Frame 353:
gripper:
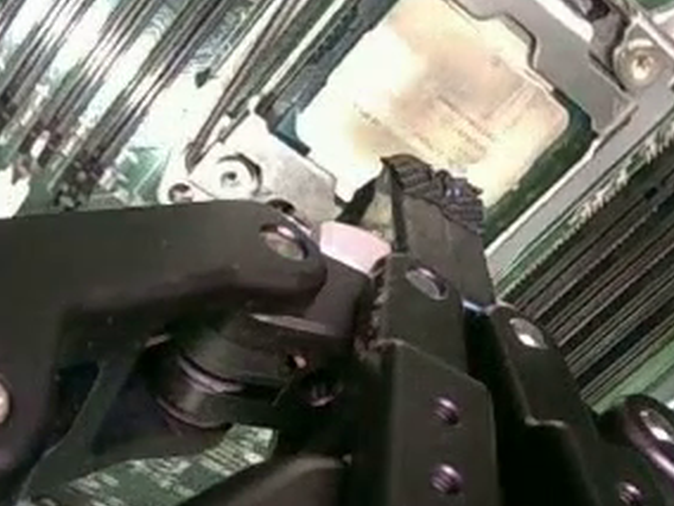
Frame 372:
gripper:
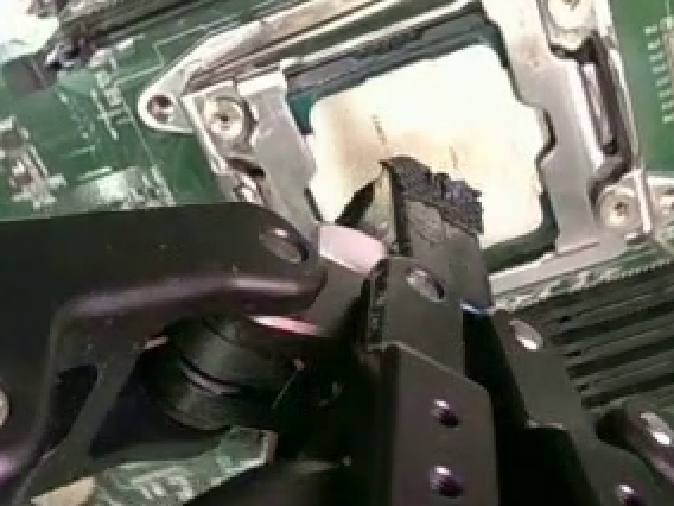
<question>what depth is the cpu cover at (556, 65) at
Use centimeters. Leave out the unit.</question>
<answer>17.8</answer>
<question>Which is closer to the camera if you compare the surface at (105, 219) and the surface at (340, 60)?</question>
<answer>surface at (105, 219)</answer>
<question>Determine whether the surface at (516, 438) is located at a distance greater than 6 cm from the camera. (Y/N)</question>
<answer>Y</answer>
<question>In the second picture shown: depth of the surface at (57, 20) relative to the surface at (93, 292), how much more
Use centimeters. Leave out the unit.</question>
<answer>8.6</answer>
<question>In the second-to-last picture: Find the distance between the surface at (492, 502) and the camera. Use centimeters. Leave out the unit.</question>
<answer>8.3</answer>
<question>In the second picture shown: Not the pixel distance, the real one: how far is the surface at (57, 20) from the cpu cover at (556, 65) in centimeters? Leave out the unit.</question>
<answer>9.3</answer>
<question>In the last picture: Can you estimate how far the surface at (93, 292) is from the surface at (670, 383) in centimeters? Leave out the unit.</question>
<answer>17.3</answer>
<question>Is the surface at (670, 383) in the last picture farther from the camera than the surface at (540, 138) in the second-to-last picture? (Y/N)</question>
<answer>Y</answer>
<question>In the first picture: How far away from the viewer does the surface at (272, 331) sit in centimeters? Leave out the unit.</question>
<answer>11.2</answer>
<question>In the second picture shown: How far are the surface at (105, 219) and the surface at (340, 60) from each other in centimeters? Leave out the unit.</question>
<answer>9.3</answer>
